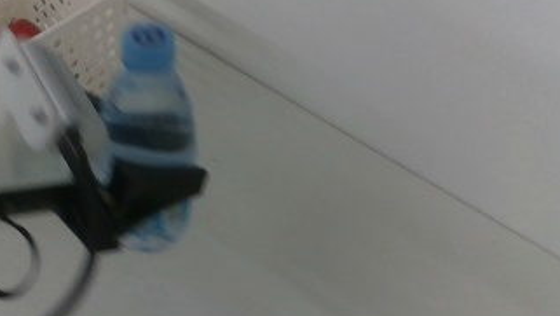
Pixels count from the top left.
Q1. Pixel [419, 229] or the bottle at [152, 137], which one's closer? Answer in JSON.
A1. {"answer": "bottle at [152, 137]"}

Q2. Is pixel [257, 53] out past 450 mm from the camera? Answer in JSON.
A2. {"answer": true}

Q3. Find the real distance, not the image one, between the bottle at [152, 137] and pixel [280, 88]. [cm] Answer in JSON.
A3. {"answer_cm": 39.5}

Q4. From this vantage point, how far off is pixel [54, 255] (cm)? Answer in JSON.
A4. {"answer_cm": 66.6}

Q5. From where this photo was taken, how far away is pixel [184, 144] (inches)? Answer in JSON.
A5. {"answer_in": 18.4}

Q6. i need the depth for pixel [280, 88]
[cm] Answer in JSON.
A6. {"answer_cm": 83.2}

